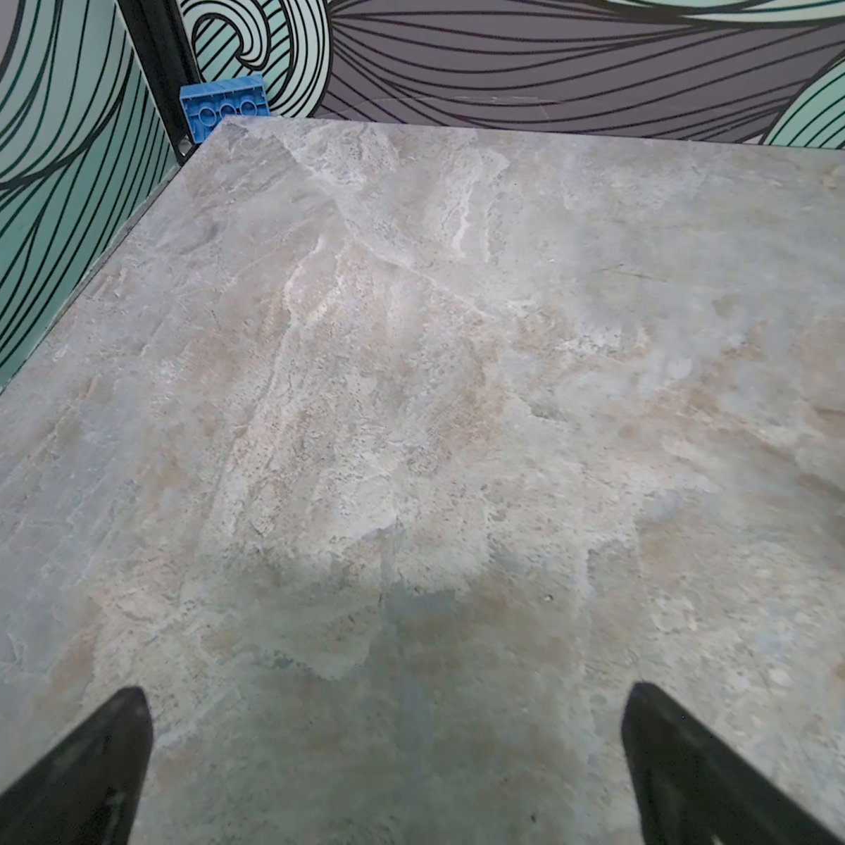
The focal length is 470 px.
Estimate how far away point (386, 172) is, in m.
0.322
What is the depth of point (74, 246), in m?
0.326
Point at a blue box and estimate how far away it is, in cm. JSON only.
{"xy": [213, 101], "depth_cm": 38.2}
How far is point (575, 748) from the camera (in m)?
0.139
